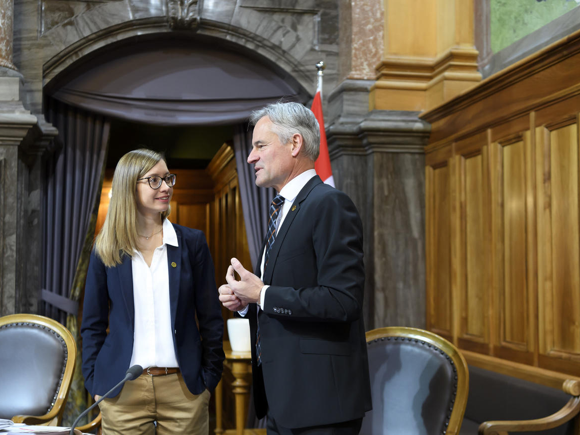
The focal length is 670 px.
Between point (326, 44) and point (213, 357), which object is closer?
point (213, 357)

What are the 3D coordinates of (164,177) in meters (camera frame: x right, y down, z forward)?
(-0.45, -0.14, 2.40)

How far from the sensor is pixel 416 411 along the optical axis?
264cm

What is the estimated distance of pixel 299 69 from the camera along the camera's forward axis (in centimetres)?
494

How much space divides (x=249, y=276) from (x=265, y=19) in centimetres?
351

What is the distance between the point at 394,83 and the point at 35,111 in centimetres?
244

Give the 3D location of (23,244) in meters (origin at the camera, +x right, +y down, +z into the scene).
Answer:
(-1.76, 0.18, 4.39)

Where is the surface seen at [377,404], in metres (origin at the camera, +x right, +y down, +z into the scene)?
(0.35, 0.76, 2.73)

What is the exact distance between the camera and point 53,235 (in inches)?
187

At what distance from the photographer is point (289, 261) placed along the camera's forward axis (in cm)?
178

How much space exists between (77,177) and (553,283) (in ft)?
10.8

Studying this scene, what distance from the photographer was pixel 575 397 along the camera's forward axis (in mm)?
2618

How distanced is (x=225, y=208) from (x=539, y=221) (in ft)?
19.1

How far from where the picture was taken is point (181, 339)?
2.29 meters

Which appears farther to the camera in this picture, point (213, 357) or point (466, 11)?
point (466, 11)

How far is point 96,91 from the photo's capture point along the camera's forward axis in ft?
15.8

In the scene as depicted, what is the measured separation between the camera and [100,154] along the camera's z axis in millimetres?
4941

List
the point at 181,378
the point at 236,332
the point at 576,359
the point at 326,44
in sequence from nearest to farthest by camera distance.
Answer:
the point at 181,378, the point at 576,359, the point at 236,332, the point at 326,44

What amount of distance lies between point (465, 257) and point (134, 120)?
2539 mm

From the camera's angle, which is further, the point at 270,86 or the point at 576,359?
the point at 270,86

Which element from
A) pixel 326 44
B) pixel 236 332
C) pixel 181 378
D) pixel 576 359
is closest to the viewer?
pixel 181 378

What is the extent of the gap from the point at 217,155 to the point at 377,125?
4.20 metres

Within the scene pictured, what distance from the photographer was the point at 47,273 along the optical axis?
15.5ft
